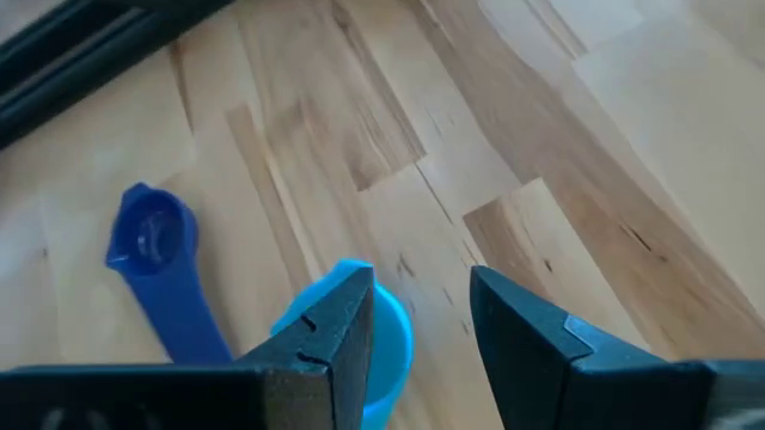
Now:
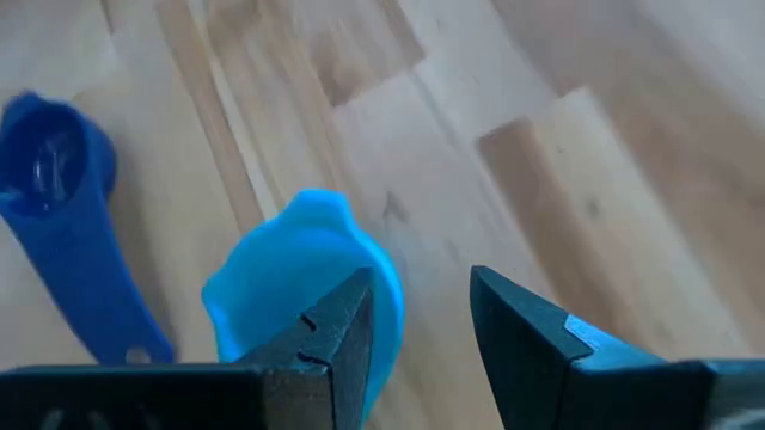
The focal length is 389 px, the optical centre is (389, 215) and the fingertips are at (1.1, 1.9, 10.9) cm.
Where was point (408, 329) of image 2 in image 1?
[418, 359]
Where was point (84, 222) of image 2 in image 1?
[180, 280]
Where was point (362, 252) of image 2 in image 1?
[384, 302]
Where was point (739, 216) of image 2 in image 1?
[651, 270]
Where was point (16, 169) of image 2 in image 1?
[127, 238]
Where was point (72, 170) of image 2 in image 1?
[168, 240]
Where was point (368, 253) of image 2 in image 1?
[388, 303]
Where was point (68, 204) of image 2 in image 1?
[169, 266]
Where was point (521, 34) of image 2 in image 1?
[495, 137]
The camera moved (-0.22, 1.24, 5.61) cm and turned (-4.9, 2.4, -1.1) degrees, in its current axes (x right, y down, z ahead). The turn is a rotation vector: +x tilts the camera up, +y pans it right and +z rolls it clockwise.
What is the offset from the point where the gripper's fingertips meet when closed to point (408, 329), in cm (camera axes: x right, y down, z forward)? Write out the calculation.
Match in image 1: (418, 359)
Lens distortion: small
Corrected for the turn = (418, 359) rotated by (4.9, -2.4, 1.1) degrees = (399, 322)
Shift in x = 399 - 408 = -9 px, too small to triangulate
Depth by eye ≈ 13.9 cm
Right of the camera = (x - centre x) × depth / focal length = (408 - 389) × 13.9 / 389 = 0.7 cm
Down from the camera = (y - centre y) × depth / focal length = (329 - 215) × 13.9 / 389 = 4.1 cm
Offset = (right, down, depth) - fingertips = (0.7, 4.1, 13.9) - (1.1, 1.9, 10.9) = (-0.4, 2.2, 3.0) cm
Between the fingers? no
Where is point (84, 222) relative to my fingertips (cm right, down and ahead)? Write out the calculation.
Match in image 1: (180, 280)
Lens distortion: small
Corrected for the turn = (180, 280) rotated by (4.9, -2.4, 1.1) degrees = (160, 243)
Shift in x = 160 - 84 = 76 px
Pixels from centre = 160 - 389 = -229 px
Depth = (focal length × move right - pixels from centre × move ahead) / shift = (389 × (-0.22) - (-229) × 5.61) / 76 = (-85.58 - (-1284.69)) / 76 = 1199.11 / 76 = 15.8 cm
Right of the camera ≈ -12.6 cm
Down from the camera ≈ 0.3 cm
Offset = (right, down, depth) - fingertips = (-12.6, 0.3, 15.8) - (1.1, 1.9, 10.9) = (-13.7, -1.6, 4.9) cm
Between the fingers? no
